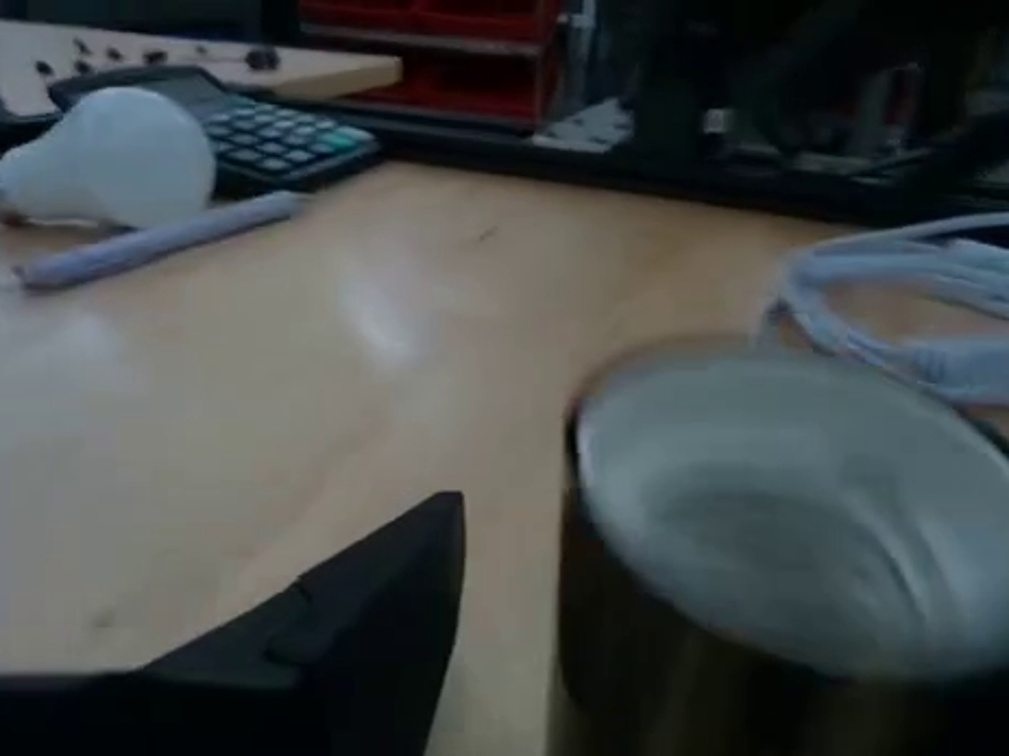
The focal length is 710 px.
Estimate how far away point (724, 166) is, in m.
0.414
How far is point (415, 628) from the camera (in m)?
0.081
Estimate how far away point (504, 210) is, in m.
0.398
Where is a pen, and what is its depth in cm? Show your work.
Position in the image: (144, 242)
Opposite edges: (6, 286), (307, 200)
Size in the image = sqrt((307 - 6)^2 + (286 - 200)^2) = 313 px
Physical size ≈ 14.3 cm
Distance from the camera = focal length * physical size / size in the image = 710 * 14.3 / 313 = 32.4 cm
